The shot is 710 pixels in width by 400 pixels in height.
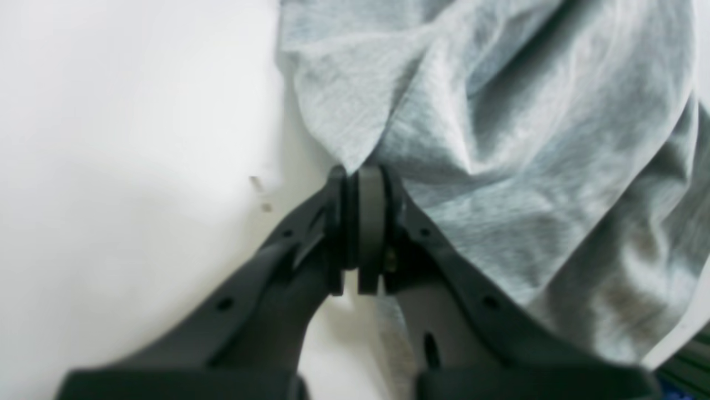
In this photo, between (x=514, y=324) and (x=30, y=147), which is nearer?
(x=514, y=324)

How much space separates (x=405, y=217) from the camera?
0.303 ft

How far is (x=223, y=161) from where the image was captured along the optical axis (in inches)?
6.66

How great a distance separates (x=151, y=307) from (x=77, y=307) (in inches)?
1.75

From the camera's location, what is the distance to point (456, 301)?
6.3cm

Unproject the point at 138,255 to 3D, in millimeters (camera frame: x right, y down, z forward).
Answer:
(-125, 30, 168)

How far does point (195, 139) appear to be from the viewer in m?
0.170

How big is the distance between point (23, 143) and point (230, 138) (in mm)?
123

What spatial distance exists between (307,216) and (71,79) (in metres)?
0.181

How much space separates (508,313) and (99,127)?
219 mm

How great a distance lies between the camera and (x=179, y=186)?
17.0cm

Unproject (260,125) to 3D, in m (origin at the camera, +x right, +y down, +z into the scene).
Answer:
(-0.056, -0.043, 0.168)

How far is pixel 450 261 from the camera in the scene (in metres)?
0.073

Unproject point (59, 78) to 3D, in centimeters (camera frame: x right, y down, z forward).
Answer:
(-17.2, -7.1, 16.8)

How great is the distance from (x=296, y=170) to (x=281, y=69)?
56 mm

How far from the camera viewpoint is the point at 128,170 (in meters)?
0.170

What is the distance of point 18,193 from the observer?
0.172 metres

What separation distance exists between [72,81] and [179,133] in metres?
0.068

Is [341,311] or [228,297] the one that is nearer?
[228,297]

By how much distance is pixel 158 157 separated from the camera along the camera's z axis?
0.170m

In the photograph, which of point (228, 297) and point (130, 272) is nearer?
point (228, 297)

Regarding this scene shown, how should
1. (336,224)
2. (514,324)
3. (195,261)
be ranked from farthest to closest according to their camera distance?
(195,261) > (336,224) > (514,324)

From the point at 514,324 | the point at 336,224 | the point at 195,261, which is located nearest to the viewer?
the point at 514,324
